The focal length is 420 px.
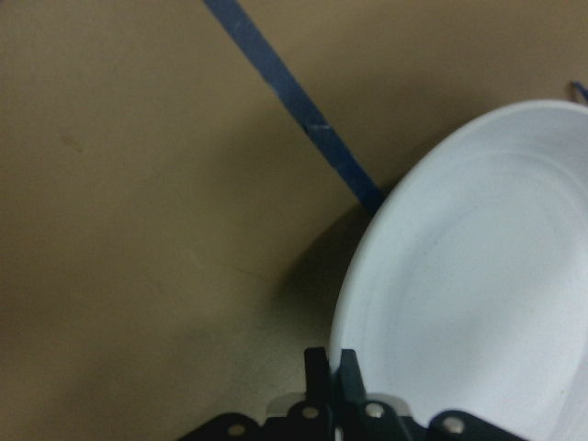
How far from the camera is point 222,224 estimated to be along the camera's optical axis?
16.4cm

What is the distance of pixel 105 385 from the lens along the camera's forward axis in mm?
169

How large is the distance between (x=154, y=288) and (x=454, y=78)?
0.481 feet

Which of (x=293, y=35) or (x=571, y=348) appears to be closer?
(x=293, y=35)

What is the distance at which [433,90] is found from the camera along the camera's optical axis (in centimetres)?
17.3

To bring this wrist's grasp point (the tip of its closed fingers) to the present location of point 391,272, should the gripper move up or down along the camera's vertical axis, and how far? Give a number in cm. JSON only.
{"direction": "up", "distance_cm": 3.6}

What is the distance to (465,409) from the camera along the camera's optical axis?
0.202m

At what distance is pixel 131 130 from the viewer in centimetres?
14.7

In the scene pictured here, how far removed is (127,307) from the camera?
0.534ft

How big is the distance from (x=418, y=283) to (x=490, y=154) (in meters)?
0.062

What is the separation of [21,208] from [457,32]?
17.5cm

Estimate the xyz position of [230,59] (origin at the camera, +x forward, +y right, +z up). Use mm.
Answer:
(149, -24, 56)

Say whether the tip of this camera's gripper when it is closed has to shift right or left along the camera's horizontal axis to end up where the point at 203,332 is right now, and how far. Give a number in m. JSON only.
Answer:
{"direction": "left", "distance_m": 0.051}

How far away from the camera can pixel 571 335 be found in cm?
22.5

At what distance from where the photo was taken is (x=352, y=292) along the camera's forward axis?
16.3 cm

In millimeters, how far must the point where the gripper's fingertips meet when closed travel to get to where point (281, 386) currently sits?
40

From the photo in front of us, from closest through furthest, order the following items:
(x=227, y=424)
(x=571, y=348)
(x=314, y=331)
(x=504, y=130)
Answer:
1. (x=227, y=424)
2. (x=504, y=130)
3. (x=314, y=331)
4. (x=571, y=348)

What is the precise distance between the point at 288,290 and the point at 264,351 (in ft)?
0.097

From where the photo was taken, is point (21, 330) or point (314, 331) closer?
point (21, 330)

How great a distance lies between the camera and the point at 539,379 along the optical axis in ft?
0.724

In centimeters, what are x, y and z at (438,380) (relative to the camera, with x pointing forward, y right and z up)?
(19.5, 6.5, -7.4)

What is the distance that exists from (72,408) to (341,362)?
0.110m

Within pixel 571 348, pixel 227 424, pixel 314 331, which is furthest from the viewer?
pixel 571 348

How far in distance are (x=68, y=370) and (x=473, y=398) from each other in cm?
18.0

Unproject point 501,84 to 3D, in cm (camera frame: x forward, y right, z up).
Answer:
(18.1, 8.7, 5.8)

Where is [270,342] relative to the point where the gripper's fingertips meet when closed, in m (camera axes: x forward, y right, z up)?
(0.023, -0.024, 0.006)

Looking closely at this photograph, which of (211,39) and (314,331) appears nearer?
(211,39)
